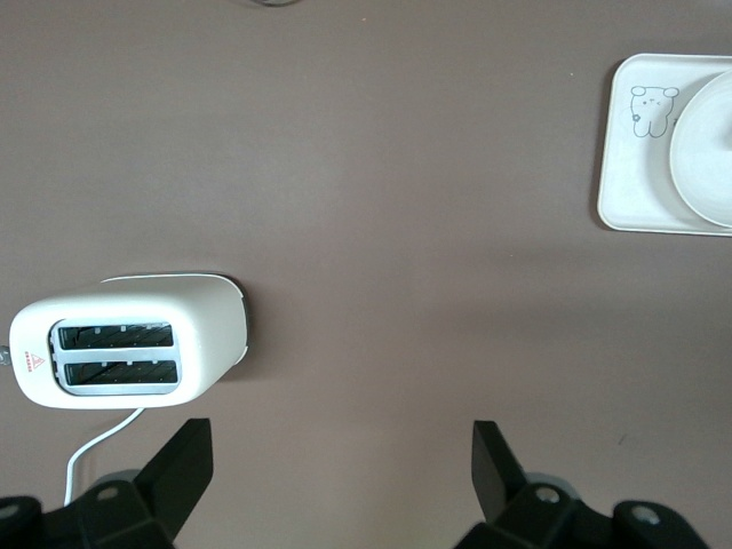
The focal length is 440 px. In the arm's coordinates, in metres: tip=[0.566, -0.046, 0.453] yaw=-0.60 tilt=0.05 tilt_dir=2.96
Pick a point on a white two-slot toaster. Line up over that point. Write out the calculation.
White two-slot toaster: pixel (132, 344)
Where the gripper would land: (377, 288)
Error right in the picture ≈ -0.277 m
Error up in the picture ≈ -0.044 m
Picture right, in the arm's axes = (cos(yaw), sin(yaw)) = (cos(-0.60), sin(-0.60)) = (0.825, -0.565)
Picture up, in the arm's axes = (-sin(yaw), cos(yaw)) = (0.565, 0.825)
Move = error right × picture right + error up × picture up = -0.277 × (0.825, -0.565) + (-0.044) × (0.565, 0.825) = (-0.253, 0.120) m
New position = tip + move = (0.566, -0.046) + (-0.253, 0.120) = (0.313, 0.074) m
Length of the move = √((-0.253)² + 0.120²) = 0.280 m
Lined up before moving (within 0.02 m)? 0.280 ≥ 0.02, so no
